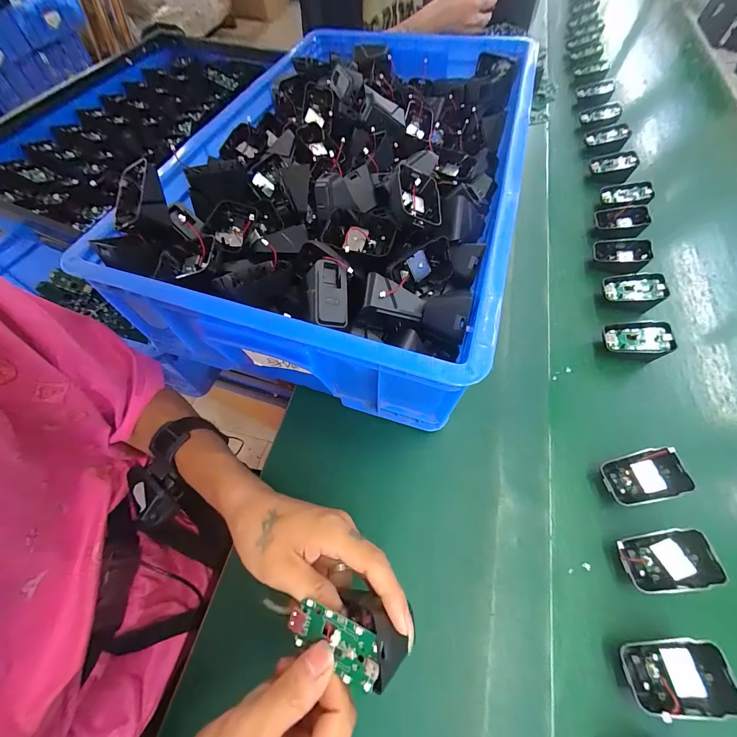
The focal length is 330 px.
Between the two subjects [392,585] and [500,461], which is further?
[500,461]

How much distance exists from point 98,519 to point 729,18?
66.58 inches

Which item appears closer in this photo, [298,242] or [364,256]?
[364,256]

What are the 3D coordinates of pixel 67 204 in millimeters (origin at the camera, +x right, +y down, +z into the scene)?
(-508, -277, 561)

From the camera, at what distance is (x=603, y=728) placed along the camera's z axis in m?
0.265

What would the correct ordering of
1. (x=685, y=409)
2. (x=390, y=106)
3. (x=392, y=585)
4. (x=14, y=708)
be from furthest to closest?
(x=390, y=106)
(x=685, y=409)
(x=14, y=708)
(x=392, y=585)

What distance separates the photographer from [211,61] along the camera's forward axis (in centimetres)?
81.7

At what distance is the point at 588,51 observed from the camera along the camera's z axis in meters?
0.856

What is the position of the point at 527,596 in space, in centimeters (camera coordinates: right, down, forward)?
(14.3, 20.4, 29.7)

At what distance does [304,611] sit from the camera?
0.222 m

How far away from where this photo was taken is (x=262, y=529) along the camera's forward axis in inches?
9.50

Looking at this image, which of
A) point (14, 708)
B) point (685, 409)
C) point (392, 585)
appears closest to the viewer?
point (392, 585)

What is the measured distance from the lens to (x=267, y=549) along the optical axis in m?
0.235

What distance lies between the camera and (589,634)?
0.969 feet

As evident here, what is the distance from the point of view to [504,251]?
0.309m

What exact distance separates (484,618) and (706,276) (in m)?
0.563

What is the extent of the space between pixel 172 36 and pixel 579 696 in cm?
138.5

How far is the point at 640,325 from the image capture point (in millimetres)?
409

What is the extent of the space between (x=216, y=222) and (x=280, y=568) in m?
0.341

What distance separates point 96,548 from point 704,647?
54.7 centimetres

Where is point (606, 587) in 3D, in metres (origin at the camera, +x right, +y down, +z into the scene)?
(0.223, 0.205, 0.311)
